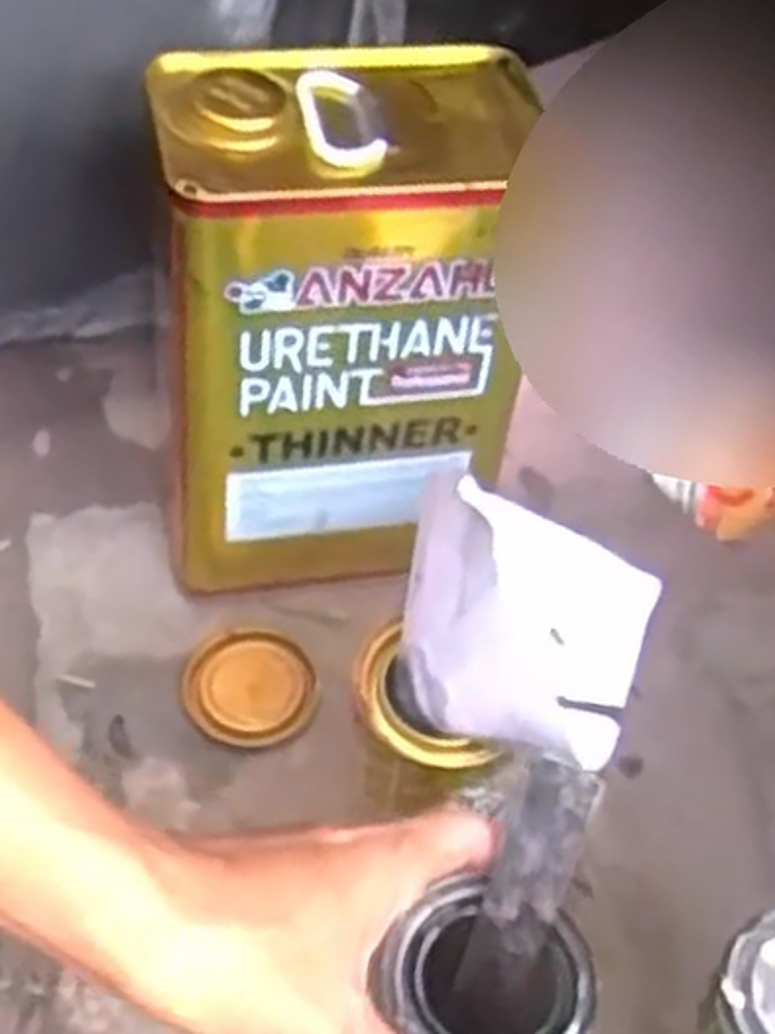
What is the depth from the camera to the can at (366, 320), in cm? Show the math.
Opposite edges: (343, 46), (343, 577)
Real size across the line of sight ≈ 25.5 cm
Size in the image = 577 − 46 = 531 px
Focal length ≈ 1380 px
Distance = focal length × real size / size in the image = 1380 × 25.5 / 531 = 66.3 cm
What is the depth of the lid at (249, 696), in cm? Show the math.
Opposite edges: (180, 688), (317, 688)
Real size across the line of sight ≈ 6.7 cm
Size in the image = 317 − 180 = 137 px
Distance = focal length × real size / size in the image = 1380 × 6.7 / 137 = 67.5 cm
